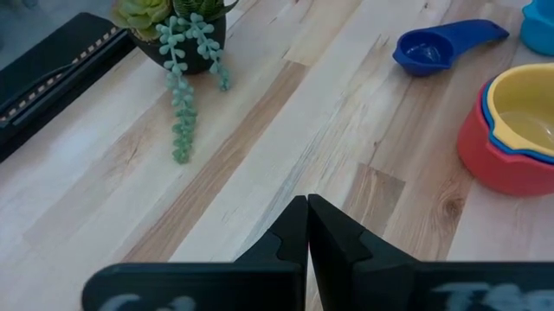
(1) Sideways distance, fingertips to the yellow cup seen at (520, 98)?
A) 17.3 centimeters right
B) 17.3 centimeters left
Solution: A)
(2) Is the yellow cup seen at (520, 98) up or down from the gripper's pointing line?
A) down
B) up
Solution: B)
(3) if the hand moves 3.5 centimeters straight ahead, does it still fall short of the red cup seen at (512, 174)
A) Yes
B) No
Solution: A)
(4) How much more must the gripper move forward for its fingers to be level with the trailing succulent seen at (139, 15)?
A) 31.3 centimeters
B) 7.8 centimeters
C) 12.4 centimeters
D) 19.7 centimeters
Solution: D)
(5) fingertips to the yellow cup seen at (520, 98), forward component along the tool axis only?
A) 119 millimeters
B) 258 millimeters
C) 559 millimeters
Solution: A)
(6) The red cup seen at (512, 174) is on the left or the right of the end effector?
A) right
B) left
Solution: A)
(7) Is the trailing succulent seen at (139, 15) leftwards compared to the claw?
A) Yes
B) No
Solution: A)
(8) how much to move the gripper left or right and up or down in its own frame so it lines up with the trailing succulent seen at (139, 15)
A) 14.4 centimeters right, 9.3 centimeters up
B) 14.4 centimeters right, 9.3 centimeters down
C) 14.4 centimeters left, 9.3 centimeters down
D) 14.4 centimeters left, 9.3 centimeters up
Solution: D)
